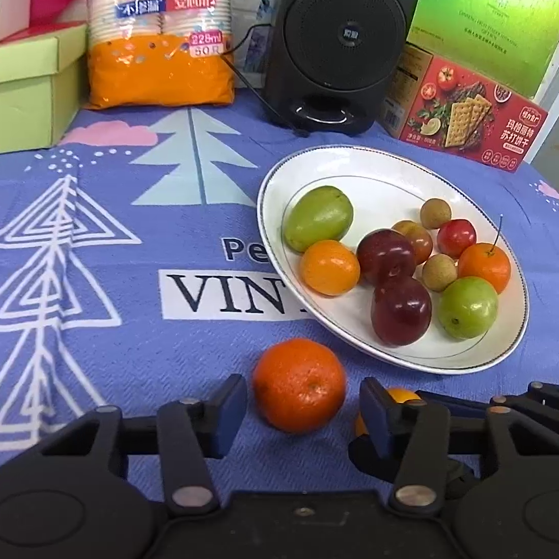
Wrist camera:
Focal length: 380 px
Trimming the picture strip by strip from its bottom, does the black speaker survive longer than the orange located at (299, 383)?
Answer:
Yes.
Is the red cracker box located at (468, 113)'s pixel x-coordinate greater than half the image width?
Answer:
Yes.
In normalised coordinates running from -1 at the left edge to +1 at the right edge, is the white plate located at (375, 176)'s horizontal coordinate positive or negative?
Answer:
Positive.
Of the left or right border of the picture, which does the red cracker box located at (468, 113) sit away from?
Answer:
Left.
